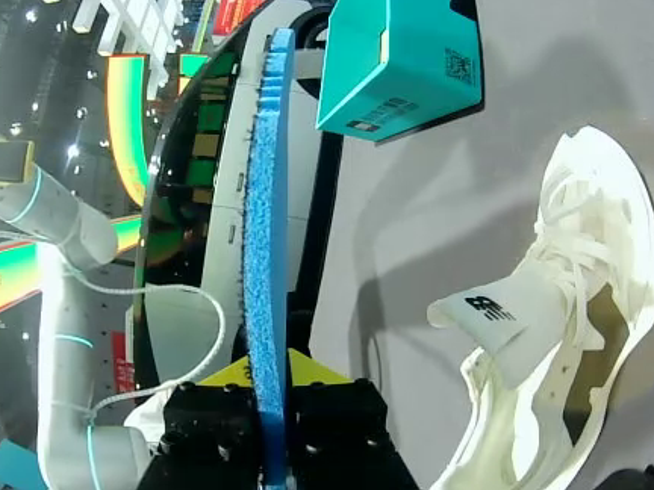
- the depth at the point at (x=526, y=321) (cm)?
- I'd estimate 12.2 centimeters.
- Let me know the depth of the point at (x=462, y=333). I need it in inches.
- That's 14.0 inches.
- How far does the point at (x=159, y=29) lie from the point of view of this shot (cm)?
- It's 501.7 centimeters away.
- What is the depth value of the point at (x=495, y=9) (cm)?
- Maybe 29.2 centimeters.
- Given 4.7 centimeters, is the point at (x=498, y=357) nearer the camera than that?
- No
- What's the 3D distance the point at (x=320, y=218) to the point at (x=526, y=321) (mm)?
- Straight line: 2533 millimeters.
